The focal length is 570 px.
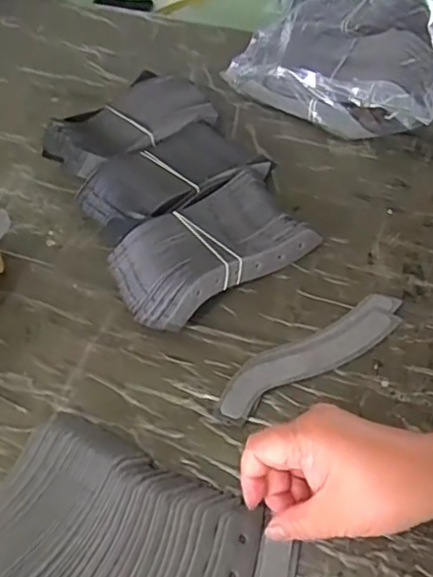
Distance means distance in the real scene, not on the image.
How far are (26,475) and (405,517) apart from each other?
0.819ft

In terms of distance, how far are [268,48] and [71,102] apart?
243 millimetres

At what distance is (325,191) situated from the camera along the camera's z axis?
55.3 centimetres

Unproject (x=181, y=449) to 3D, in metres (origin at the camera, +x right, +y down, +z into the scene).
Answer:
(-0.024, 0.116, 0.418)

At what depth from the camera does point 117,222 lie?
495 mm

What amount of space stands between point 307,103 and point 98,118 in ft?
0.724

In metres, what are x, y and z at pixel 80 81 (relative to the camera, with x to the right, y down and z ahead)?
(-0.166, -0.254, 0.706)

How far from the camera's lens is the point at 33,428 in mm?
437

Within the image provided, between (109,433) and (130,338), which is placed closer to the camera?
(109,433)

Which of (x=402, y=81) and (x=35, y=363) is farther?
(x=402, y=81)

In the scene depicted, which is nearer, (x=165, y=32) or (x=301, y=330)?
(x=301, y=330)

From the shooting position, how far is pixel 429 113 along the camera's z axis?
523 millimetres

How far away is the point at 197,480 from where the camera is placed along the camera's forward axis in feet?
1.319

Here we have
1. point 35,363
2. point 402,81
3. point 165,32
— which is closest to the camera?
point 35,363

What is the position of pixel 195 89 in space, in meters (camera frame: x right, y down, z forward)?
(-0.023, -0.222, 0.633)

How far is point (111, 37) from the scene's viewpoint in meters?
0.761

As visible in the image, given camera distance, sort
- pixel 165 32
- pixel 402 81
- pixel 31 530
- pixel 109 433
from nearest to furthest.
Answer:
pixel 31 530 < pixel 109 433 < pixel 402 81 < pixel 165 32

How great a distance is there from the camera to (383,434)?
352 mm

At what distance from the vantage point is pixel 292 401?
0.430 meters

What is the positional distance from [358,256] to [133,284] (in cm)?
19.8

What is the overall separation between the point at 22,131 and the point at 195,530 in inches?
18.97

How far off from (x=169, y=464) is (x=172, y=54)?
20.81 inches

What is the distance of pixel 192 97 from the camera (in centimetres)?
62.4
